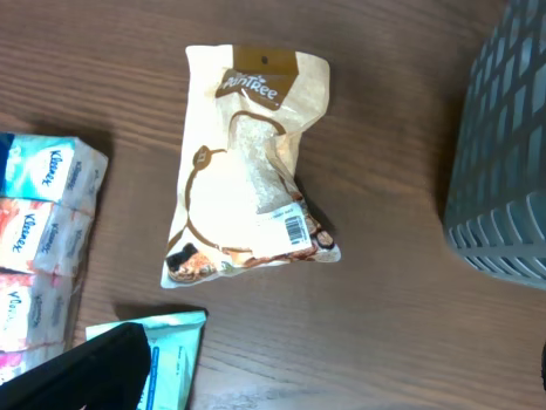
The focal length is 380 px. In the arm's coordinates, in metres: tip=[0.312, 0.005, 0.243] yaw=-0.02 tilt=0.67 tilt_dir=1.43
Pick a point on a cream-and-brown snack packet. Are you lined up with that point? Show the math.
Cream-and-brown snack packet: at (246, 227)
Spot straight below the gripper: (297, 305)
Offset right in the image: about -0.046 m
Offset up in the image: about 0.064 m
Image right, in the arm's axes = (cos(yaw), sin(yaw)) = (cos(-0.02), sin(-0.02)) = (1.000, -0.020)
Image up, in the arm's axes = (-sin(yaw), cos(yaw)) = (0.020, 1.000)
Move = offset right * image right + offset up * image up = -0.046 * (1.000, -0.020) + 0.064 * (0.020, 1.000) = (-0.045, 0.065) m
New position = tip + move = (0.312, 0.005) + (-0.045, 0.065) = (0.267, 0.070) m
Distance to move = sqrt((-0.045)^2 + 0.065^2) = 0.079 m
Lined up (within 0.02 m)? 0.079 >= 0.02, so no
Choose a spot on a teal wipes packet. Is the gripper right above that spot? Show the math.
Teal wipes packet: at (173, 329)
Spot straight below the gripper: (297, 305)
Offset right in the image: about -0.102 m
Offset up in the image: about -0.020 m
Image right, in the arm's axes = (cos(yaw), sin(yaw)) = (cos(-0.02), sin(-0.02)) = (1.000, -0.020)
Image up, in the arm's axes = (-sin(yaw), cos(yaw)) = (0.020, 1.000)
Move = offset right * image right + offset up * image up = -0.102 * (1.000, -0.020) + (-0.020) * (0.020, 1.000) = (-0.102, -0.018) m
New position = tip + move = (0.312, 0.005) + (-0.102, -0.018) = (0.210, -0.013) m
Distance to move = sqrt((-0.102)^2 + (-0.018)^2) = 0.104 m
Lined up (within 0.02 m)? 0.104 >= 0.02, so no
